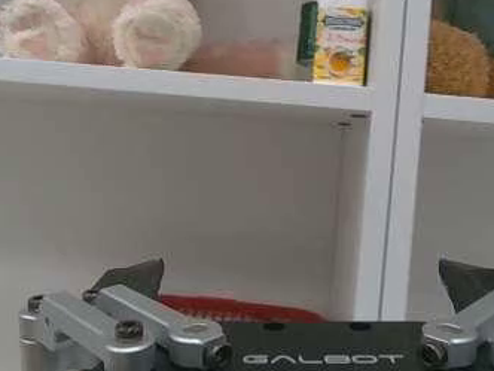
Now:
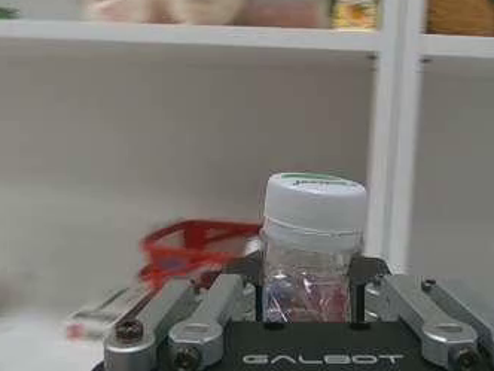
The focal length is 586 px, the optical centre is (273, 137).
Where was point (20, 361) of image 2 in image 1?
out of view
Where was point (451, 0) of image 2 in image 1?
[449, 54]
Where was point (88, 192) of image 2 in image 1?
out of view
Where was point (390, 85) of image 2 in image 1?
[385, 152]
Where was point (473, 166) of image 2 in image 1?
[442, 231]
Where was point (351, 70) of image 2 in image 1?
[314, 123]
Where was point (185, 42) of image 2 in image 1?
[132, 89]
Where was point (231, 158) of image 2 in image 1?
[169, 219]
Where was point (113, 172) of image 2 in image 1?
[23, 233]
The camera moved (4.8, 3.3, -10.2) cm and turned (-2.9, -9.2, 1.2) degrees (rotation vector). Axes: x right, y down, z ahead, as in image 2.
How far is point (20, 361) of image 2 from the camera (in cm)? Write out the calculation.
Match in image 1: out of view, so can't triangulate
Estimated depth: about 58.3 cm
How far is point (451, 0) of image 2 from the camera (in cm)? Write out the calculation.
Match in image 1: (449, 54)
Lens distortion: small
With the camera's turn undone = (449, 54) rotated by (2.9, 9.2, -1.2) degrees = (558, 12)
Disparity in x = 558 - 451 = 107 px
Pixels from centre = 558 - 273 = 285 px
Depth = (focal length * move right - pixels from centre * move ahead) / disparity = (586 * 4.8 - 285 * (-10.2)) / 107 = (2812.8 - (-2907)) / 107 = 5719.8 / 107 = 53.5 cm
